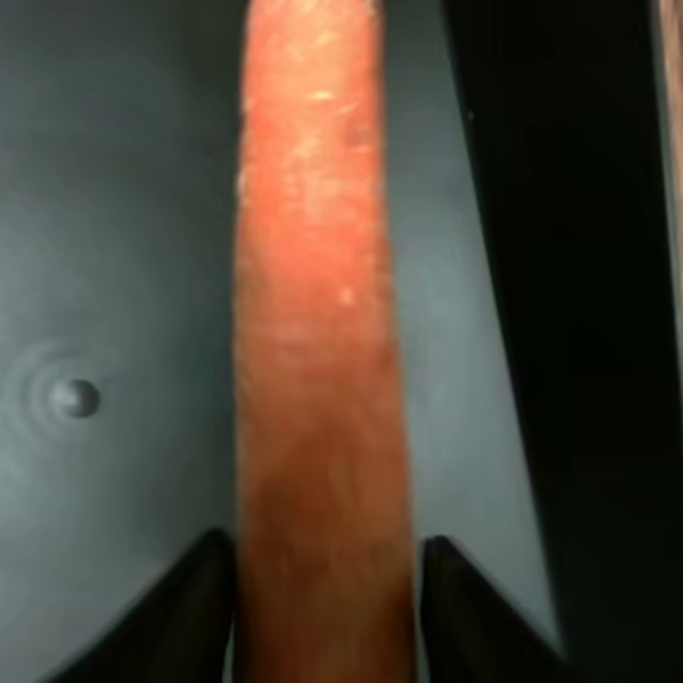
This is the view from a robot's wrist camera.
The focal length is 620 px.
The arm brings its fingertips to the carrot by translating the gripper 0 mm right, 18 mm up and 12 mm back.
